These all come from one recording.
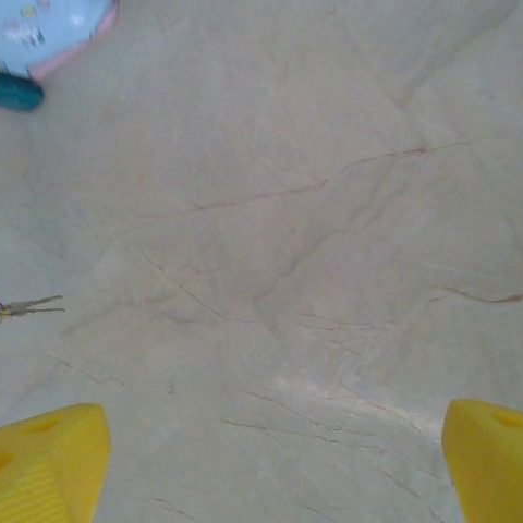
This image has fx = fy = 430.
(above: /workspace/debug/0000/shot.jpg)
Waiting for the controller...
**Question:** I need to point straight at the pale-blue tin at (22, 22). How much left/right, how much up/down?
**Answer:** Left 11.1 cm and up 8.5 cm

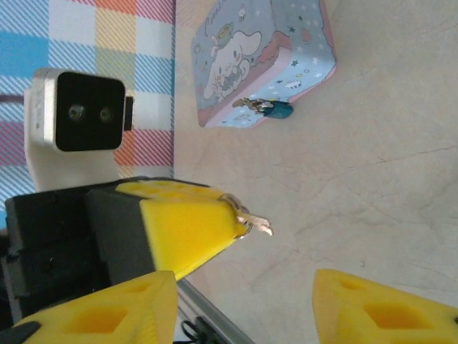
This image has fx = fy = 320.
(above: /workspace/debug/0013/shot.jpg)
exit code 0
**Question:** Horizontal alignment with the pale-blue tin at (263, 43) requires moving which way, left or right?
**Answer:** Right

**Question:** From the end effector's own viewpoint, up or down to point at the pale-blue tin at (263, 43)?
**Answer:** Up

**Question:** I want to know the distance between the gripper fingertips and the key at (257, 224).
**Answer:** 4.3 cm

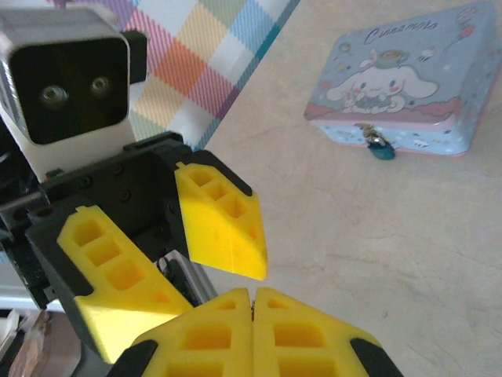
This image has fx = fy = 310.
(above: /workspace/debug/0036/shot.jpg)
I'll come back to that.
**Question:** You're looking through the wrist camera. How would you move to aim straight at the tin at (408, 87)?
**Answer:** Right 15.8 cm and up 2.9 cm

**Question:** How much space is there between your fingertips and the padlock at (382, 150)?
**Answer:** 31.9 cm

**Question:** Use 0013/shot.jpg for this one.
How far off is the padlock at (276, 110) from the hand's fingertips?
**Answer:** 28.6 cm

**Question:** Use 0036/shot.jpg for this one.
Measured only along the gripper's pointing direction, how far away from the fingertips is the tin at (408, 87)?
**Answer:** 25.3 cm

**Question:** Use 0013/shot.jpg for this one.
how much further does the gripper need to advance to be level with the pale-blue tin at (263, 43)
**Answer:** 23.9 cm

